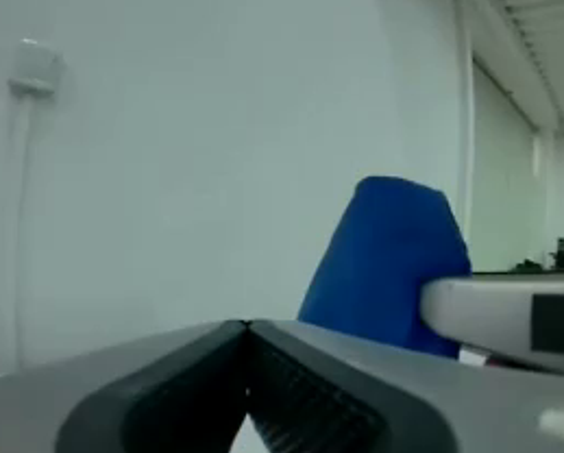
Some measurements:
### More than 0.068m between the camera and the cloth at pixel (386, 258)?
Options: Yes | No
Yes

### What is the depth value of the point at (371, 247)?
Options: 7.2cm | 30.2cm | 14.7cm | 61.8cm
14.7cm

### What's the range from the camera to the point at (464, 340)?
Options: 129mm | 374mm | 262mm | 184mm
129mm

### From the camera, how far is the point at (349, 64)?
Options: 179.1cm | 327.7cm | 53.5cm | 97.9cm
97.9cm

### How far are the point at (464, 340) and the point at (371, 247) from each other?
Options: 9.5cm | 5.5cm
5.5cm

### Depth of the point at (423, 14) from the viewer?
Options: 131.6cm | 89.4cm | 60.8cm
131.6cm

